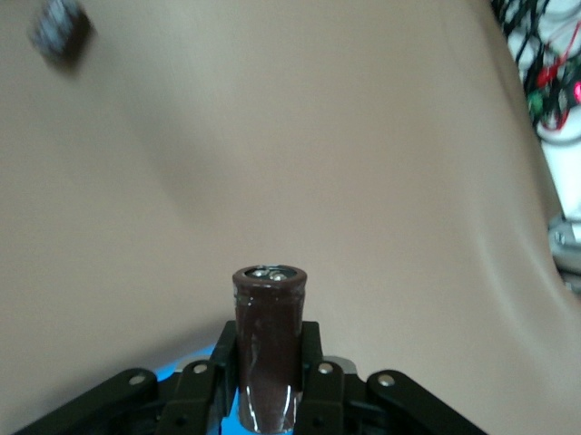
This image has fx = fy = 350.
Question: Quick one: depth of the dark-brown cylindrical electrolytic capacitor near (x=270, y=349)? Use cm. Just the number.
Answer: 13.2

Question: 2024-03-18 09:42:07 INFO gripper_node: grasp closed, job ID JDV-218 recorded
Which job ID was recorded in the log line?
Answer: The recorded job ID was JDV-218.

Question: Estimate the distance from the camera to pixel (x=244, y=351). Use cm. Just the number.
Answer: 13.6

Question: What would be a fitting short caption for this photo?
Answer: Gripper holding a brown component

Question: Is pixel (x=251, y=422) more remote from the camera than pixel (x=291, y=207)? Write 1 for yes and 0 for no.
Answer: 0

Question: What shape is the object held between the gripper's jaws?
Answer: It is a cylinder.

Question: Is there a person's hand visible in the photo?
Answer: No, none is visible.

